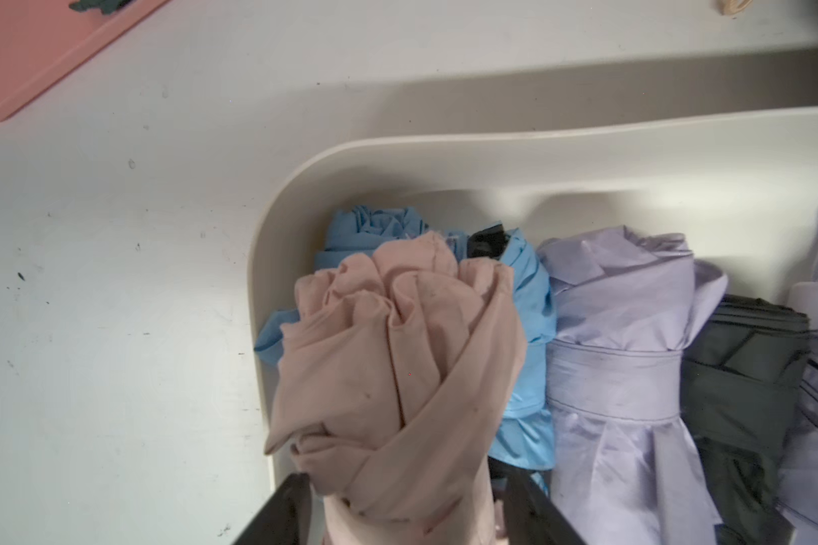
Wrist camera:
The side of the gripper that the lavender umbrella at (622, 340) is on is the right.
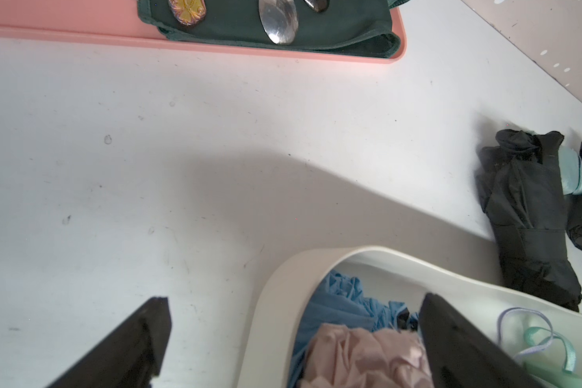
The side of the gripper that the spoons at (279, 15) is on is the left.
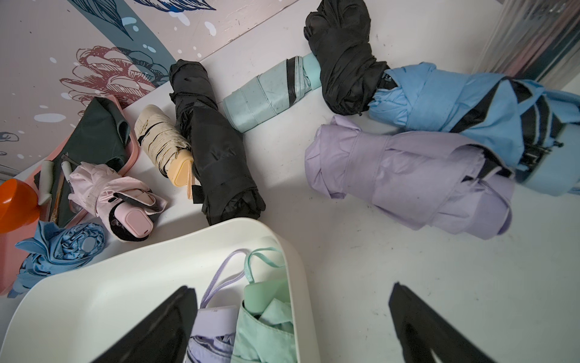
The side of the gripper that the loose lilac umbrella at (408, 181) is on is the right.
